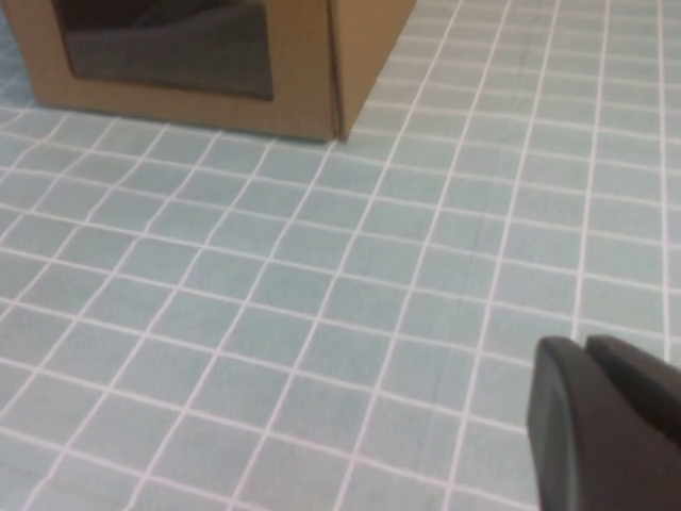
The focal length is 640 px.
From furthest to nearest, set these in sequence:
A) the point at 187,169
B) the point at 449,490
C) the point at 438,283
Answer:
the point at 187,169 → the point at 438,283 → the point at 449,490

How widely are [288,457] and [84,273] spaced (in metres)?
0.201

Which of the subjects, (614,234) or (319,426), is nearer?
(319,426)

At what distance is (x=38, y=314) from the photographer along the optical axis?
0.409 metres

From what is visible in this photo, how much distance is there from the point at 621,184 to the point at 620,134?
2.56 inches

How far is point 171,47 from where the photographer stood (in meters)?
0.506

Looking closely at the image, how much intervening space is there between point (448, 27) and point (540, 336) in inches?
15.81

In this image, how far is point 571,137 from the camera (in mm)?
505

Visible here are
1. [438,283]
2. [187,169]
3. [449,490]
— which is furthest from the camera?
[187,169]

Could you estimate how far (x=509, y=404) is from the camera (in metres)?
0.340

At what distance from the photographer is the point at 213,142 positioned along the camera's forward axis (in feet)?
1.754

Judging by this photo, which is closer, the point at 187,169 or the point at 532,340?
the point at 532,340

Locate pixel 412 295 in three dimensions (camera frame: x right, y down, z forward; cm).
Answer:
(5.0, 2.0, 39.9)

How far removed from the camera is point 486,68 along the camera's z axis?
590 mm

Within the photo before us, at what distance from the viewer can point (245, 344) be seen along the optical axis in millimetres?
380

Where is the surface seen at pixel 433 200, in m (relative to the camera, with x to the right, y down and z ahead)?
(0.073, -0.045, 0.463)

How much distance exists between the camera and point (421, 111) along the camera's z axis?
1.796ft

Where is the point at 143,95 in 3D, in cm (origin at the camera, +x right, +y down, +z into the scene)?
(-16.0, -14.2, 54.8)

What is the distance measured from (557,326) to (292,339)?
0.154 metres

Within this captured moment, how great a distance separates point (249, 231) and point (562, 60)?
344 millimetres

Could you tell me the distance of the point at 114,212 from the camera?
18.77 inches

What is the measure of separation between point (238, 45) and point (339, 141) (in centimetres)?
10.7

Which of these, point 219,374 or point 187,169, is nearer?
point 219,374
